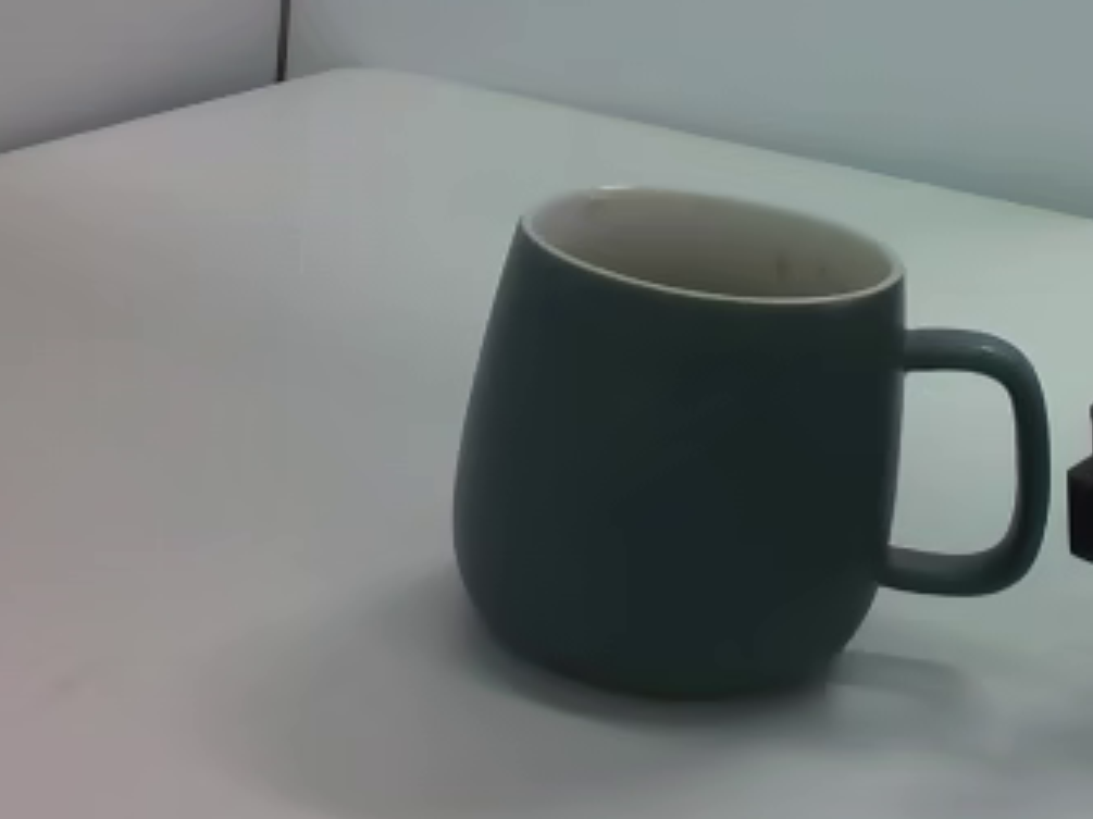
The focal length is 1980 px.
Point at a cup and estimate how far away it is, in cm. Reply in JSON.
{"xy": [680, 445], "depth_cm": 38.7}
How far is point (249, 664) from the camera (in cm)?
39.8
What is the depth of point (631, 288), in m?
0.380
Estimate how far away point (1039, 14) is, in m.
0.846
